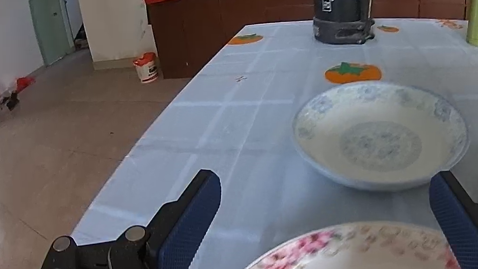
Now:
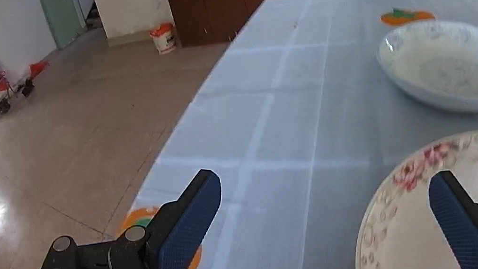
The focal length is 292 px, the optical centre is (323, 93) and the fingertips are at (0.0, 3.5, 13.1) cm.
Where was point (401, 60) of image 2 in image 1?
[324, 126]
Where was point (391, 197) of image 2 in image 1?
out of view
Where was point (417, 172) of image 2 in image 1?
[290, 259]
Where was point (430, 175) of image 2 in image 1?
[307, 261]
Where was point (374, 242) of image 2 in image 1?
out of view
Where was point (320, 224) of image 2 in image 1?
out of view
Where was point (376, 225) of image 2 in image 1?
out of view
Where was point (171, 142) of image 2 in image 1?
[104, 191]
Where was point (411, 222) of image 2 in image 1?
out of view
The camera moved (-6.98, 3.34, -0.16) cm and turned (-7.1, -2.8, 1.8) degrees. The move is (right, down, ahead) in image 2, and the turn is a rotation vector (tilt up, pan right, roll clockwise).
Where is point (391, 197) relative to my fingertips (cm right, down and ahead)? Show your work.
Same point in image 1: out of view, so can't triangulate
Estimated depth ≈ 16.3 cm
Right of the camera ≈ 4.0 cm
Down from the camera ≈ 6.2 cm
From the fingertips = (right, down, depth) − fingertips = (4.0, 6.2, 16.3) − (0.0, 3.5, 13.1) = (4.0, 2.7, 3.2) cm
Between the fingers? no
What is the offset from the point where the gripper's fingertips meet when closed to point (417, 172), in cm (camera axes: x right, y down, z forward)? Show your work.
Same point in image 1: (290, 259)
Lens distortion: too large to triangulate
Estimated depth ≈ 17.6 cm
Right of the camera ≈ 6.0 cm
Down from the camera ≈ 5.1 cm
From the fingertips = (right, down, depth) − fingertips = (6.0, 5.1, 17.6) − (0.0, 3.5, 13.1) = (6.0, 1.6, 4.5) cm
Between the fingers? no
